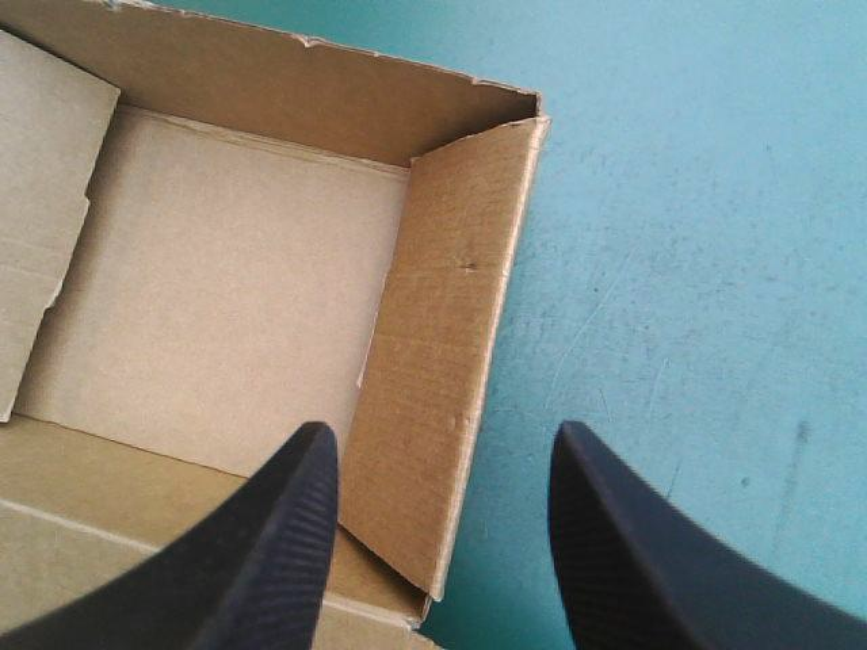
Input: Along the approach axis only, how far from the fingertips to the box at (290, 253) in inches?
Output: 8.7
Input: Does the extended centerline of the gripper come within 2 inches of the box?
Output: No
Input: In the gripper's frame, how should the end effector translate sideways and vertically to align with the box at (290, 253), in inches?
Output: 2.9 to the left; 1.1 down
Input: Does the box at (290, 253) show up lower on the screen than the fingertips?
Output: No
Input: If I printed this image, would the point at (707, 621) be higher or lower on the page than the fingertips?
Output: Lower
